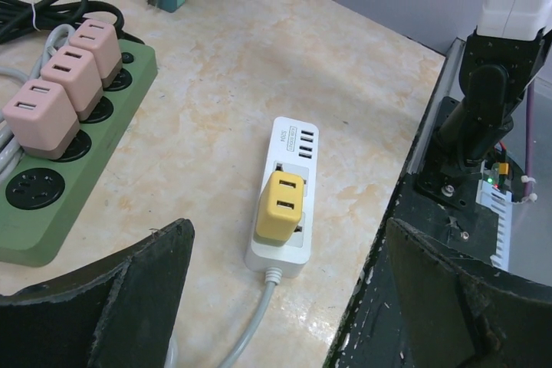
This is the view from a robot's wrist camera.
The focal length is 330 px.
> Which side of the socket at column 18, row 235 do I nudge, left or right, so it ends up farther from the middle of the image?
right
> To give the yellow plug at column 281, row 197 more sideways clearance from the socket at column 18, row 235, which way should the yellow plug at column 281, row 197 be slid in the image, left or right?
right
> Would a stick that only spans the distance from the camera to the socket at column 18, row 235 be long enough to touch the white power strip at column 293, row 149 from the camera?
no
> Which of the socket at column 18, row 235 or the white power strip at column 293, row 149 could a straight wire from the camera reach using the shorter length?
the socket
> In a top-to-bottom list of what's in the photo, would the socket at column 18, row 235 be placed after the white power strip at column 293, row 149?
yes
